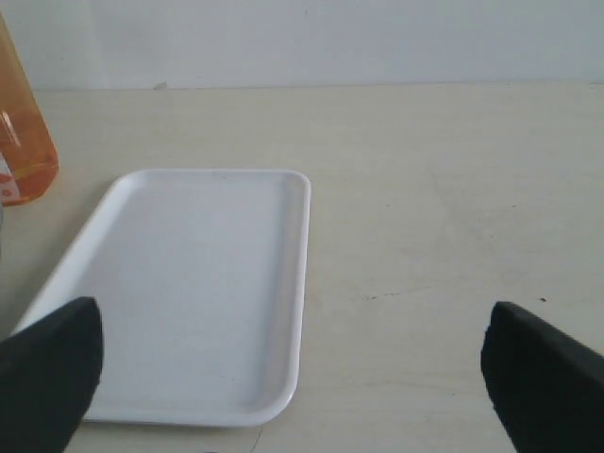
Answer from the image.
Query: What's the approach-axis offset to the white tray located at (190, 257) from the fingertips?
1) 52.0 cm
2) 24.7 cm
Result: 2)
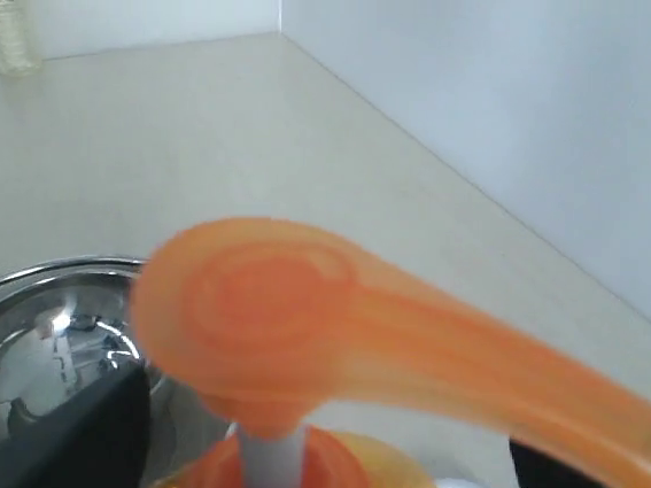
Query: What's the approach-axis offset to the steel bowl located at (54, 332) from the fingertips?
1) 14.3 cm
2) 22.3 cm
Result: 2)
